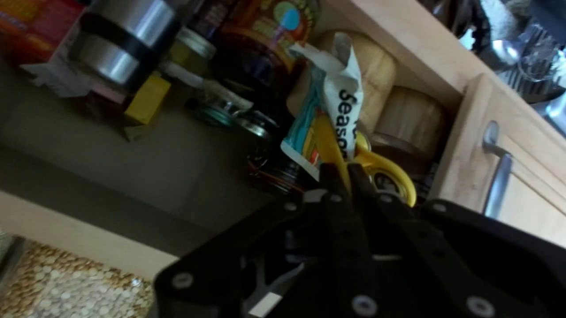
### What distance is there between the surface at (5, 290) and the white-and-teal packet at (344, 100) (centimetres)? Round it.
29 centimetres.

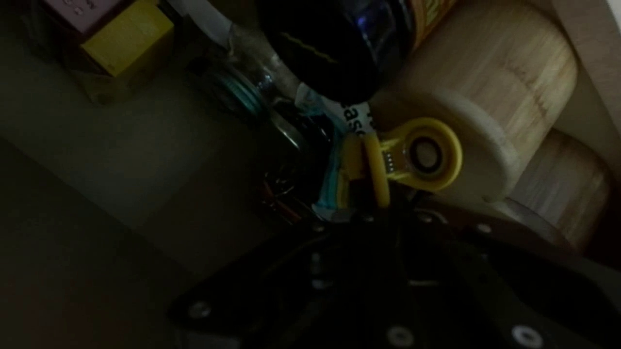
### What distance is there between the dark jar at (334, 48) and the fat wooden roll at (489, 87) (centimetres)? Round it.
7 centimetres.

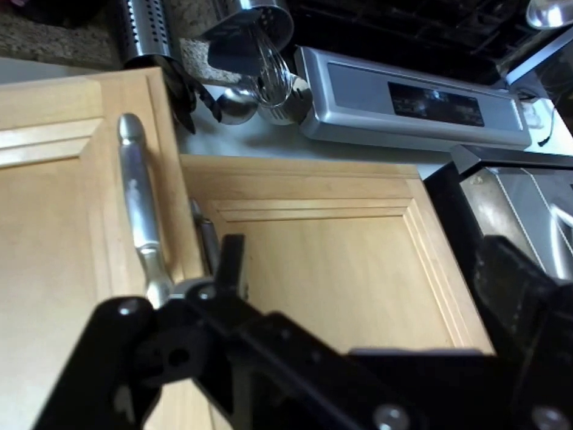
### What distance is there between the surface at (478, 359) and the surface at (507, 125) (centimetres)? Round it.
136 centimetres.

